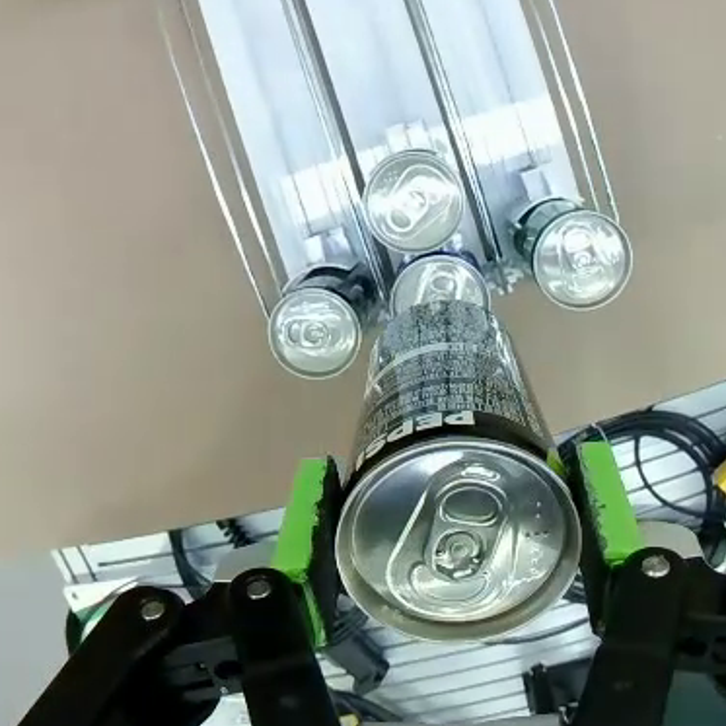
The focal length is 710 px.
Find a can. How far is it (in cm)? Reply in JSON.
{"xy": [456, 542], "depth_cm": 12.8}
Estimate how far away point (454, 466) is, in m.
0.129
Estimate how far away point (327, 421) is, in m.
0.530
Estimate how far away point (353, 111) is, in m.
0.474
